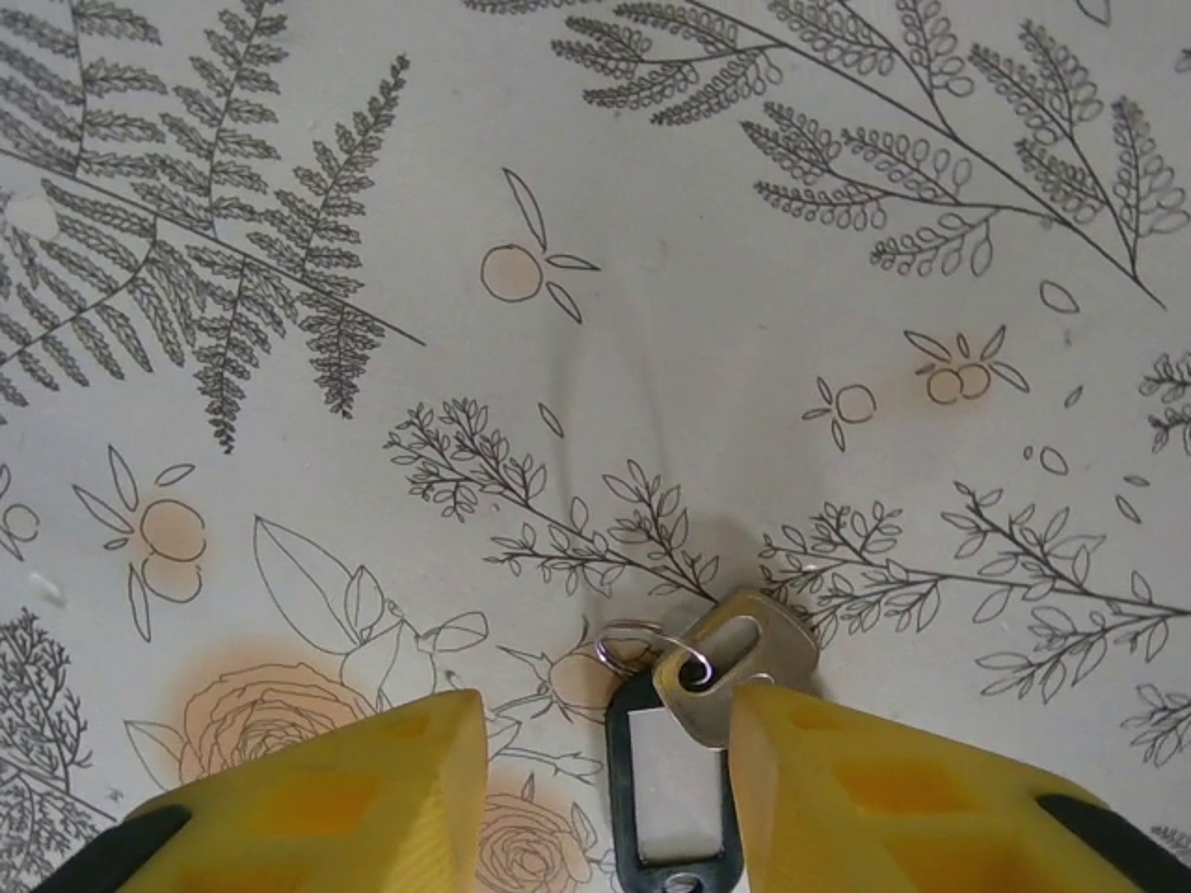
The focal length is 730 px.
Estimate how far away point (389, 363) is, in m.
0.105
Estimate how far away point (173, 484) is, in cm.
11.1
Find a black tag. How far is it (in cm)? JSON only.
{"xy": [674, 789], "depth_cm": 12.1}
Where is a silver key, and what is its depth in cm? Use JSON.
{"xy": [745, 666], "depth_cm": 11.1}
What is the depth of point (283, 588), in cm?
11.5
